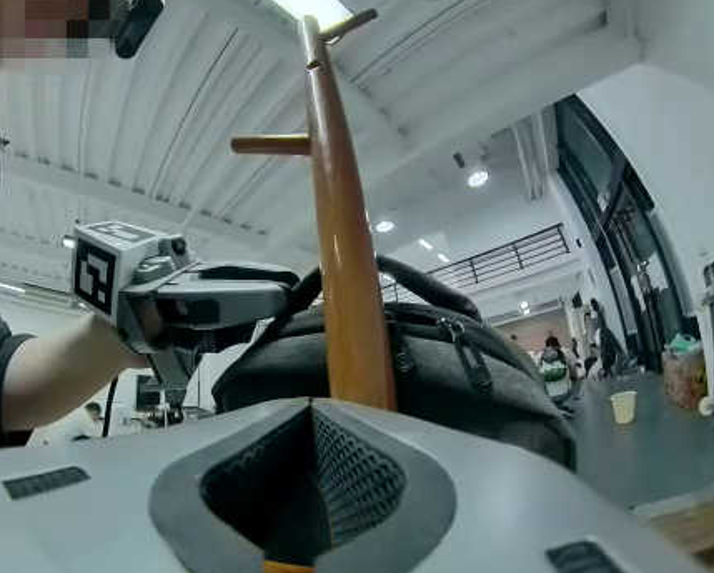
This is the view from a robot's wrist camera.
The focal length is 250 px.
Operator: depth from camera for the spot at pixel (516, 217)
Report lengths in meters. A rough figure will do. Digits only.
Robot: 5.6
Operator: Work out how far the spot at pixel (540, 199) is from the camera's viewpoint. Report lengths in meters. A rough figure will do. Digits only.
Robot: 5.3
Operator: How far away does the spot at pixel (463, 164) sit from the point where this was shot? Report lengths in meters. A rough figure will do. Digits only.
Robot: 4.7
